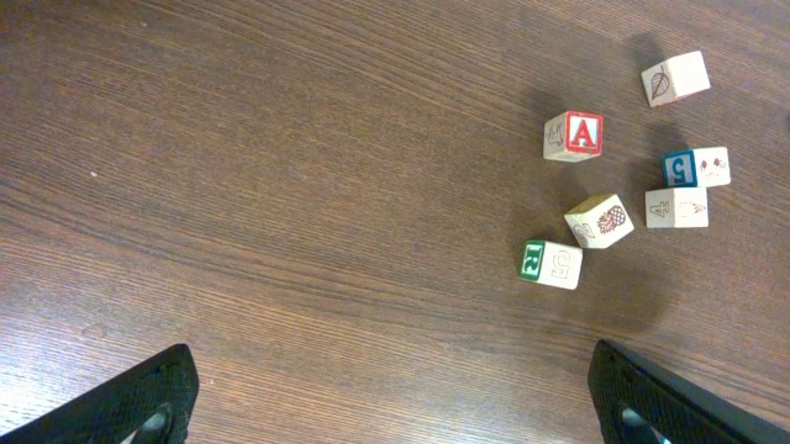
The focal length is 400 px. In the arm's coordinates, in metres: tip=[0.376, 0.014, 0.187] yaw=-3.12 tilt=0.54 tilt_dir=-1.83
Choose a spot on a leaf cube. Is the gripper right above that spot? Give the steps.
Leaf cube: pixel (675, 79)
Where the gripper would land: (349, 287)
Offset right in the picture ~ 0.251 m
Offset up in the picture ~ 0.163 m
Picture right, in the arm's axes = (cos(yaw), sin(yaw)) = (cos(-3.12), sin(-3.12)) = (-1.000, -0.022)
Picture up, in the arm's axes = (-sin(yaw), cos(yaw)) = (0.022, -1.000)
Move = offset right * picture right + offset up * picture up = 0.251 * (-1.000, -0.022) + 0.163 * (0.022, -1.000) = (-0.247, -0.169) m
Goal = tip + move = (0.376, 0.014) + (-0.247, -0.169) = (0.129, -0.155) m
Length of the move = sqrt((-0.247)**2 + (-0.169)**2) = 0.299 m
Lined up (within 0.02 m)? 0.299 >= 0.02, so no
